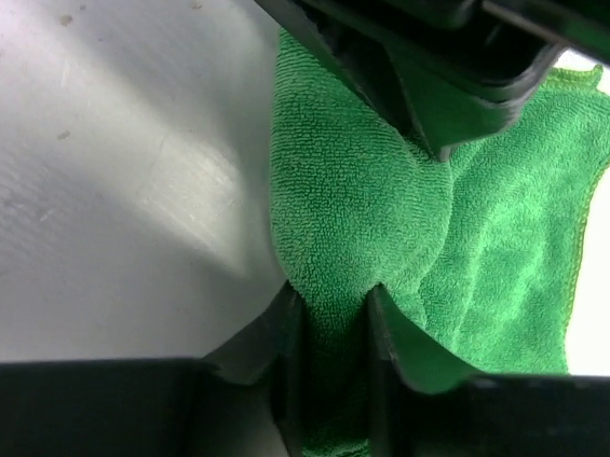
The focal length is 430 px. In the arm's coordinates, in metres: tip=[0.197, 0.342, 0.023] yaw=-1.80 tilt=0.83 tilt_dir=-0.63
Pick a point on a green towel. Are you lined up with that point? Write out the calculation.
Green towel: at (472, 239)
Where the gripper would land if lowered vertically: (336, 289)
Gap right in the image: about 0.057 m
Gap up in the image: about 0.015 m
Image right, in the arm's axes = (cos(yaw), sin(yaw)) = (cos(-1.80), sin(-1.80)) = (-0.227, -0.974)
Image up, in the arm's axes = (-sin(yaw), cos(yaw)) = (0.974, -0.227)
Move = gap right * image right + gap up * image up = 0.057 * (-0.227, -0.974) + 0.015 * (0.974, -0.227) = (0.002, -0.059) m
New position = tip + move = (0.197, 0.342) + (0.002, -0.059) = (0.199, 0.283) m
Length of the move = sqrt(0.002^2 + (-0.059)^2) = 0.059 m
Lined up (within 0.02 m)? 0.059 >= 0.02, so no
